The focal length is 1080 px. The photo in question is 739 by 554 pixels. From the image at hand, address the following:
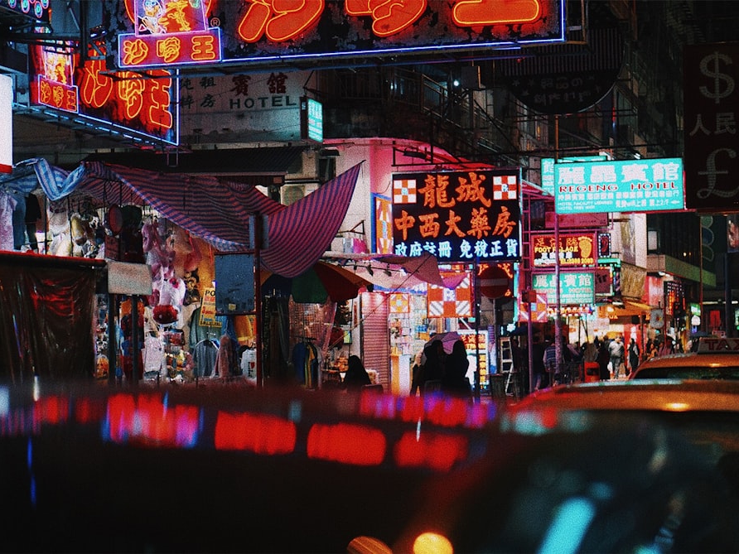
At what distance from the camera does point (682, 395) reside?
4.92 m

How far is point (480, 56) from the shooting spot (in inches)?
467

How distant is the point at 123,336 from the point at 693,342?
51.2 ft

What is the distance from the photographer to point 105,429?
11.9ft

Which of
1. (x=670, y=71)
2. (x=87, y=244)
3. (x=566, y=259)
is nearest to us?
(x=87, y=244)

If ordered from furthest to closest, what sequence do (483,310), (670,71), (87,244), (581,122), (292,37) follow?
(670,71)
(581,122)
(483,310)
(87,244)
(292,37)

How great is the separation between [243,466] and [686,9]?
30.7m

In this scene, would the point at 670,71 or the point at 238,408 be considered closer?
the point at 238,408

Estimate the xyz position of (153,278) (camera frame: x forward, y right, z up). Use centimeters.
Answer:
(1633, -327, -3)

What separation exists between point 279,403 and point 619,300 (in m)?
45.5

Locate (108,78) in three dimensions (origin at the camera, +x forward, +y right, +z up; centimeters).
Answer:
(1551, -374, 286)

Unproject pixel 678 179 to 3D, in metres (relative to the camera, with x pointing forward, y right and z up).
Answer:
(25.66, 7.36, 2.33)

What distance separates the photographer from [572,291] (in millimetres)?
35177

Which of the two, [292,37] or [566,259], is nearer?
[292,37]

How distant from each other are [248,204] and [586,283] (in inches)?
862

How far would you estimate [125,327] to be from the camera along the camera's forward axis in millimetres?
14841

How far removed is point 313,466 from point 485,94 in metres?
32.8

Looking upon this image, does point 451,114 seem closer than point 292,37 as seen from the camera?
No

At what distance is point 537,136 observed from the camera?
136ft

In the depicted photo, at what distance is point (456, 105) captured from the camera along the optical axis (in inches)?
1199

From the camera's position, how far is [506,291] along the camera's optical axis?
21.6 m

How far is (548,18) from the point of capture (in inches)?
438

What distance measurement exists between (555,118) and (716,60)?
16682mm
